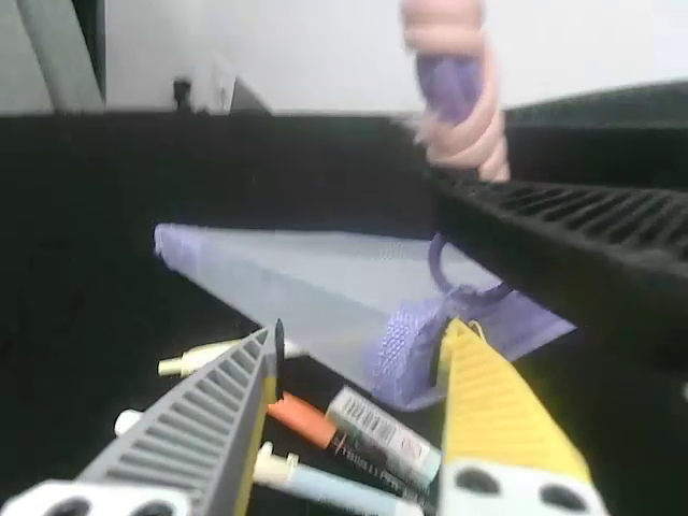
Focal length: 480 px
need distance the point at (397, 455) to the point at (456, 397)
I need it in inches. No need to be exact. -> 6 in
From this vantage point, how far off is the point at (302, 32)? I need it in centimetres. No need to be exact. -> 95 cm
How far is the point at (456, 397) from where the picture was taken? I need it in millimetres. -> 98 mm
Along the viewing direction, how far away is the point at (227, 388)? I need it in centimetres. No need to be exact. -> 10 cm
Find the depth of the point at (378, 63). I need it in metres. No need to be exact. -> 0.91 m
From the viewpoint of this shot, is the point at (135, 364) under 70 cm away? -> yes
